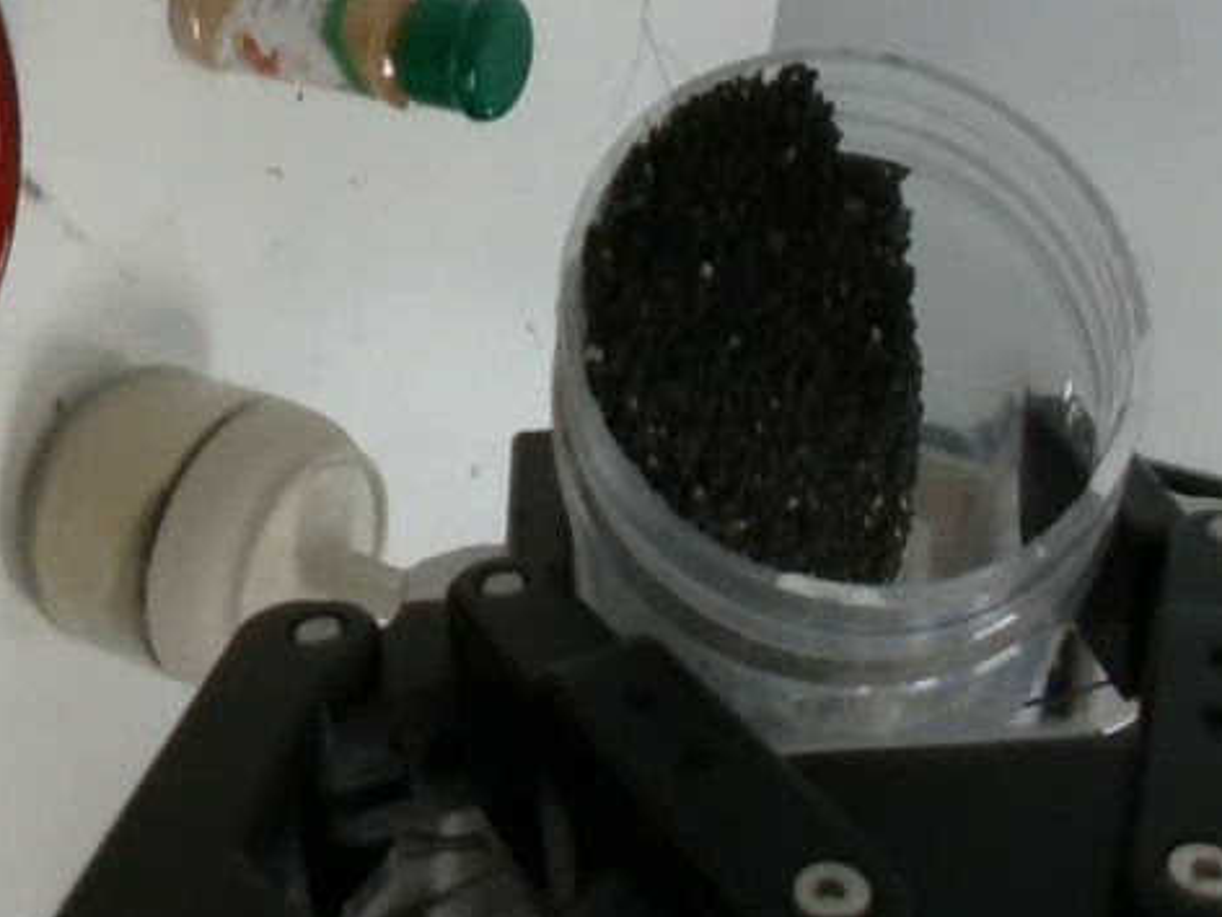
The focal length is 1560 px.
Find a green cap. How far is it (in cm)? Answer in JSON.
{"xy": [464, 37], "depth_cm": 40.9}
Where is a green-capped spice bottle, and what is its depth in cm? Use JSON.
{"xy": [394, 37], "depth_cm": 41.8}
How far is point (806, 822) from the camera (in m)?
0.100
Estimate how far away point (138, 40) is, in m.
0.442
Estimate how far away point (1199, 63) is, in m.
0.978
